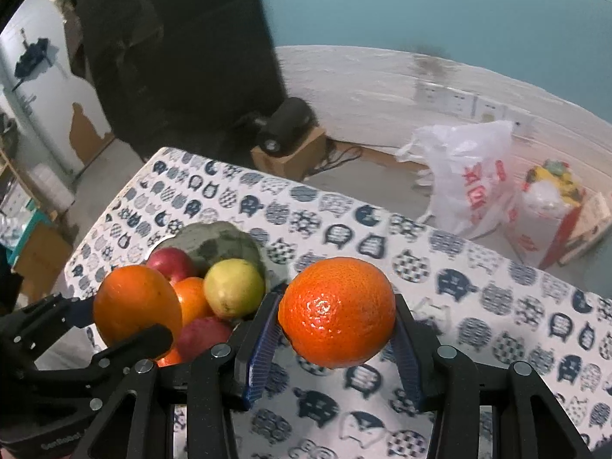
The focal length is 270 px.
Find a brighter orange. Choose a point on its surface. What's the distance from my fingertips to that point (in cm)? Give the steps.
Where the fingertips would meet: at (334, 308), depth ≈ 12.9 cm
Brighter orange: at (338, 308), depth ≈ 8.9 cm
Ahead = object depth − fingertip depth = 8.9 − 12.9 = -4.0 cm
Right of the fingertips ≈ 0.1 cm
Down from the fingertips ≈ -1.1 cm
Total distance = √(ahead² + right² + down²) = √((-4.0)² + 0.1² + (-1.1)²) = 4.1 cm
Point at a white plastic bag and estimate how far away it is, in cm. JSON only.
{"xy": [468, 160], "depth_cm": 56.8}
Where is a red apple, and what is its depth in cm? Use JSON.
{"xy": [201, 334], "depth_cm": 22.0}
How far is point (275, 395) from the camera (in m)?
0.220
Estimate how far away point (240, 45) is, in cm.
64.4
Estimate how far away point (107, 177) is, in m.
1.363
